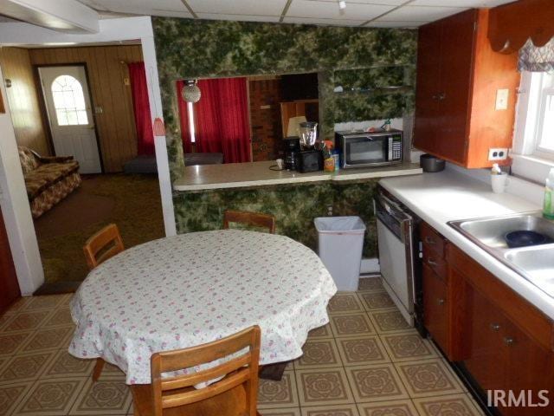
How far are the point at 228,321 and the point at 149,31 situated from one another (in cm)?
243

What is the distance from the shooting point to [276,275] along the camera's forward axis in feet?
6.61

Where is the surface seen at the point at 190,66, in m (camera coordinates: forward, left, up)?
(3.22, 0.67, 1.09)

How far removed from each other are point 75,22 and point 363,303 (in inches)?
108

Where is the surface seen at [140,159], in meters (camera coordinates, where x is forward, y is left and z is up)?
(7.45, 2.42, 0.85)

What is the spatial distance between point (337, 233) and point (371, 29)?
1.61 m

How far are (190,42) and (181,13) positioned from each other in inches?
11.8

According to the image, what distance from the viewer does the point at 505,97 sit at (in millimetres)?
2602

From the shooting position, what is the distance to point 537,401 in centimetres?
169

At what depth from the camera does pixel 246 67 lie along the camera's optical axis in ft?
10.7

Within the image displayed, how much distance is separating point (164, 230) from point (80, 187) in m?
3.11

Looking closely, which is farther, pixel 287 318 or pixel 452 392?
pixel 452 392

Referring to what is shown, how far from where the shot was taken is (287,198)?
345cm

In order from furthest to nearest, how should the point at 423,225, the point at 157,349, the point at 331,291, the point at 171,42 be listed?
the point at 171,42
the point at 423,225
the point at 331,291
the point at 157,349

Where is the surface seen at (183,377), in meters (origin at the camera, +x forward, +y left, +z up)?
(1.38, 0.31, -0.55)

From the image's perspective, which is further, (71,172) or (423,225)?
(71,172)

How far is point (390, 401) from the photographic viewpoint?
2.25 m

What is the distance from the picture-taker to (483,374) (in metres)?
2.15

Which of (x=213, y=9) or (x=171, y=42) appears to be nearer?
(x=213, y=9)

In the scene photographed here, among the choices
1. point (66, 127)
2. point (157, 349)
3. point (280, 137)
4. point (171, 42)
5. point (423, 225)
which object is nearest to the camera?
point (157, 349)

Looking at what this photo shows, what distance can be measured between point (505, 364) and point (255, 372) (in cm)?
120

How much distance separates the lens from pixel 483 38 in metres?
2.44

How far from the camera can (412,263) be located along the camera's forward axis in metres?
2.65
